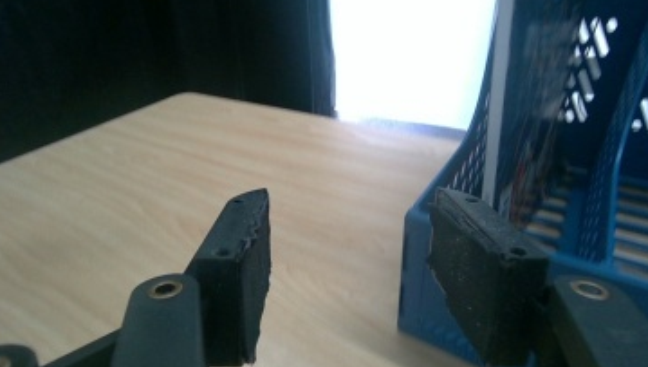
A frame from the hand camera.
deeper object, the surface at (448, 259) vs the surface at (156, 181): the surface at (156, 181)
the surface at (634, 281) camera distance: 14.3cm
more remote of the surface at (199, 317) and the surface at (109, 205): the surface at (109, 205)
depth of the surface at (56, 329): 25.2cm
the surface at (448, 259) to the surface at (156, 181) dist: 38.6cm
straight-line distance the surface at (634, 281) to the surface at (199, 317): 15.7cm
